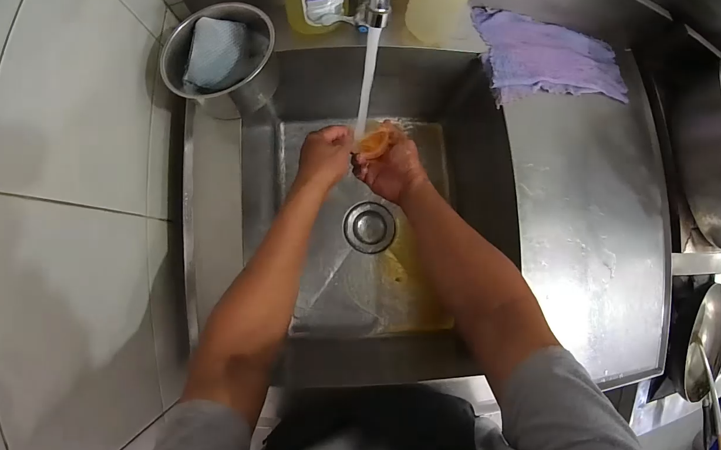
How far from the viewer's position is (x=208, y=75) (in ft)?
1.478

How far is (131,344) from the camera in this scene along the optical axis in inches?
15.04

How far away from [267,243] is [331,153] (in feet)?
0.481

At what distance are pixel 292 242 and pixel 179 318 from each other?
0.257m

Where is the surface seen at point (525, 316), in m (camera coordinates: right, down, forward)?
(0.160, 0.081, 0.311)

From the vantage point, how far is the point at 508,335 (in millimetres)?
297

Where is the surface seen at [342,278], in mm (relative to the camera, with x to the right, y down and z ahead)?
(-39, 118, 792)

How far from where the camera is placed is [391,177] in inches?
19.85

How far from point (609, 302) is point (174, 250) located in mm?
752

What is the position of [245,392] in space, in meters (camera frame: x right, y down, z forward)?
(-0.104, 0.153, 0.294)

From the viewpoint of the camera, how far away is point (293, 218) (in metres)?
0.415

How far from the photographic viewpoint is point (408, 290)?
0.806 m

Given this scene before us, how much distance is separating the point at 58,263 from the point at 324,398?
0.386 metres

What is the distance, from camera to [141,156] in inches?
17.54

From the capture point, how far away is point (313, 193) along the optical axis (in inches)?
17.11

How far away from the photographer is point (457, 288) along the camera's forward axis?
367 mm
